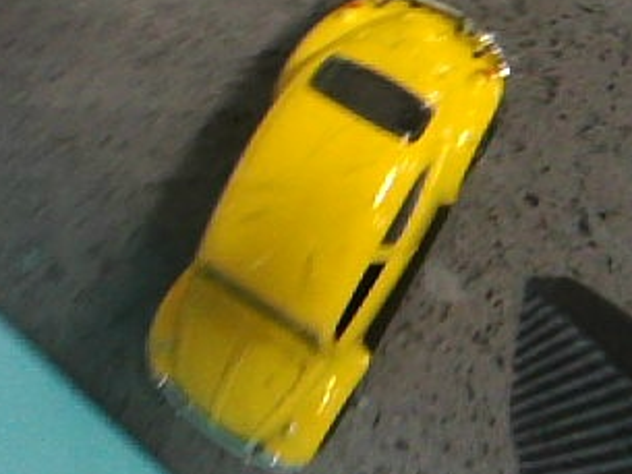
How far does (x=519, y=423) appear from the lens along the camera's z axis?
11.5cm

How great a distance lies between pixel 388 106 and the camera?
21.2 cm

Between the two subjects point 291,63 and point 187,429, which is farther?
point 187,429

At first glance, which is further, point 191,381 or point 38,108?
point 38,108

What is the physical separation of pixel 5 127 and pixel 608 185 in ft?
0.517

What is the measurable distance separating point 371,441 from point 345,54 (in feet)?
0.310

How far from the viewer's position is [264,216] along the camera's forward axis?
216 millimetres

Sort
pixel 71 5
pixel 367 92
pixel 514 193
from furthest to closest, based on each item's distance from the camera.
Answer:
1. pixel 71 5
2. pixel 514 193
3. pixel 367 92

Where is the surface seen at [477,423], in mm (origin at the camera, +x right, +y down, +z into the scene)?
(37, 42, 245)

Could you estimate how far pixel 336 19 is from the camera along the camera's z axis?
0.744 ft

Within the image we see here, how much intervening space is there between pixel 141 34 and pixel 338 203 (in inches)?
3.30

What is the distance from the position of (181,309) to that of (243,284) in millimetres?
22

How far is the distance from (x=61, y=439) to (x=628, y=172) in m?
0.145

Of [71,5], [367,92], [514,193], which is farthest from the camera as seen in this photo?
[71,5]

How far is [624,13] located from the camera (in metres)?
0.225

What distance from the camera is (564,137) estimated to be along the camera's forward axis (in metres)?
0.232

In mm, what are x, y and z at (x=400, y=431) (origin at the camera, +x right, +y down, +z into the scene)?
(20, 45, 251)

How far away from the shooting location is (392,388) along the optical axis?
0.824ft

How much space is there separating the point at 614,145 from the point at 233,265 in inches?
3.45

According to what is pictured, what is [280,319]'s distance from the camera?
22.2 centimetres

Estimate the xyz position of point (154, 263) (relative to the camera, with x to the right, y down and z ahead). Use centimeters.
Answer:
(-4.2, 0.7, 26.7)

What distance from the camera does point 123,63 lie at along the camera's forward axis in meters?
0.262

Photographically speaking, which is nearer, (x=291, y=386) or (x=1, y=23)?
(x=291, y=386)
